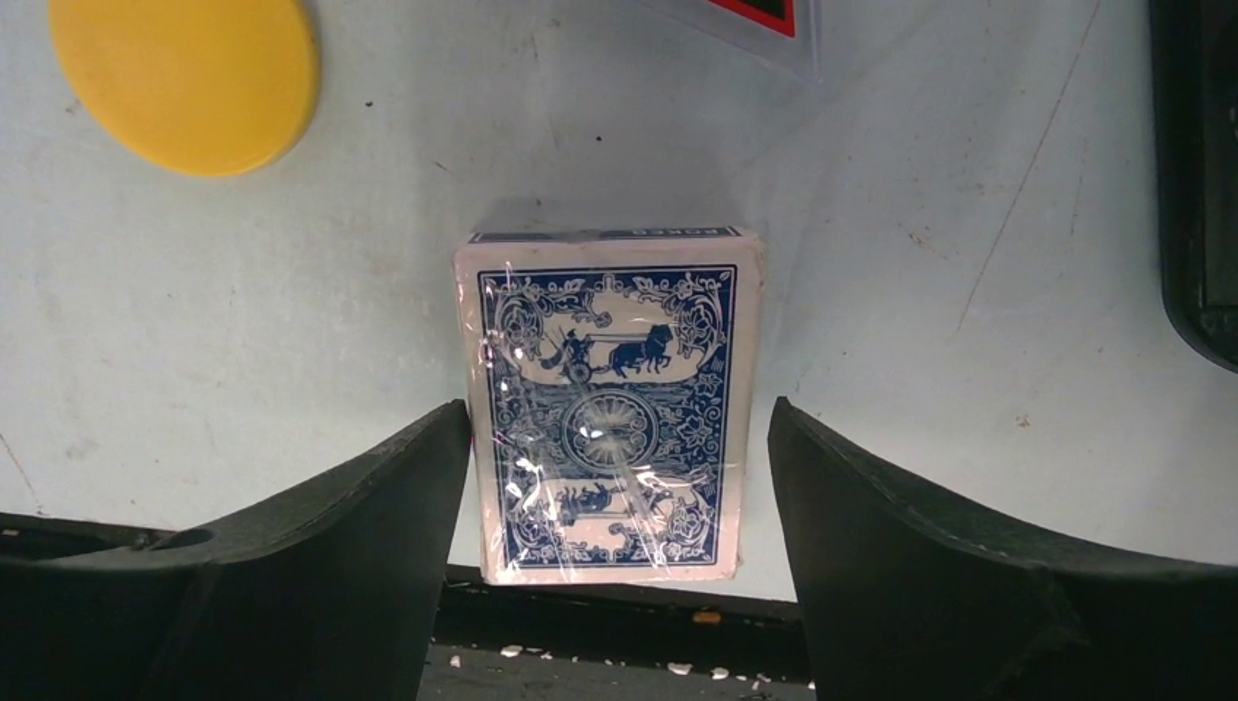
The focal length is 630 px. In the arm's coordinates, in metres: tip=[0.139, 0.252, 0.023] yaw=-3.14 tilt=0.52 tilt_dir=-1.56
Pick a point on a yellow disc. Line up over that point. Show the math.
Yellow disc: at (191, 72)
Spot straight below the gripper: (617, 422)
Offset right in the picture ≈ -0.089 m
Offset up in the picture ≈ 0.076 m
Picture right, in the arm's axes = (cos(yaw), sin(yaw)) = (cos(-3.14), sin(-3.14)) = (-1.000, -0.002)
Picture up, in the arm's axes = (-sin(yaw), cos(yaw)) = (0.002, -1.000)
Move = offset right × picture right + offset up × picture up = -0.089 × (-1.000, -0.002) + 0.076 × (0.002, -1.000) = (0.089, -0.076) m
Target = tip + move = (0.139, 0.252) + (0.089, -0.076) = (0.228, 0.176) m
Distance to move = √(0.089² + (-0.076)²) = 0.117 m
Lined up already (within 0.02 m)? 0.117 ≥ 0.02, so no
